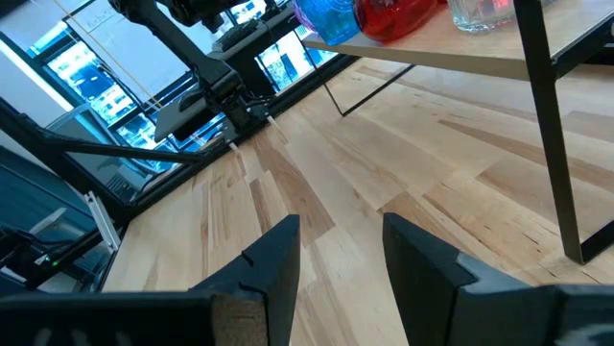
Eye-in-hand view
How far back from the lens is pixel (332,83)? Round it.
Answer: I'd say 28 inches.
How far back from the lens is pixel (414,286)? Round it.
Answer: I'd say 3 inches.
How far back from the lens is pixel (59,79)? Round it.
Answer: I'd say 111 inches.
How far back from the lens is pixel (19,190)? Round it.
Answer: I'd say 105 inches.
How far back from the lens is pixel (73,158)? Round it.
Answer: I'd say 26 inches.
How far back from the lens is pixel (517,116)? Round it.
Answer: I'd say 13 inches.
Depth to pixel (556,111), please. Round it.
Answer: Close to 6 inches.
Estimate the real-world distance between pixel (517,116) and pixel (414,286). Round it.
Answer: My estimate is 13 inches.
